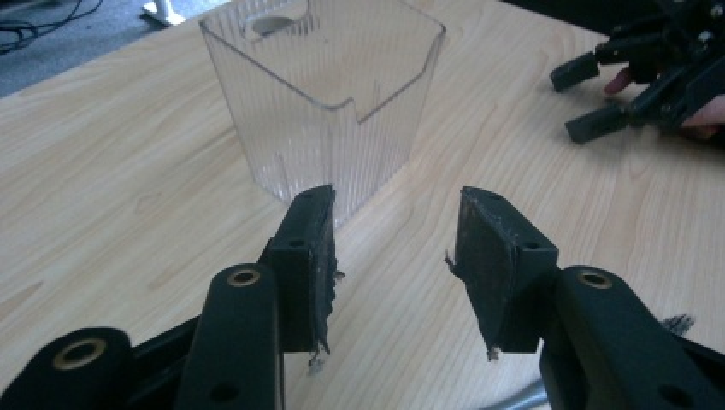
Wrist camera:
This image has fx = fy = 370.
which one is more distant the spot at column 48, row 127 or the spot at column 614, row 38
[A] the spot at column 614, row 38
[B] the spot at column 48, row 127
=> A
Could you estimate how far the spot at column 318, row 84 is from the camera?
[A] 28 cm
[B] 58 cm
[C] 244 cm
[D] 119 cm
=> A
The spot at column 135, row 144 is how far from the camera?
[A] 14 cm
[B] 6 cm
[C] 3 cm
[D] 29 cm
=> D
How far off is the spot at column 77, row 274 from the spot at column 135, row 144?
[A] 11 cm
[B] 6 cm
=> A
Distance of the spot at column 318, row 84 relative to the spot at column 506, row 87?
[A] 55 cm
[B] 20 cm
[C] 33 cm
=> B
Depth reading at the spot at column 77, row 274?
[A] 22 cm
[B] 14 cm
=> A
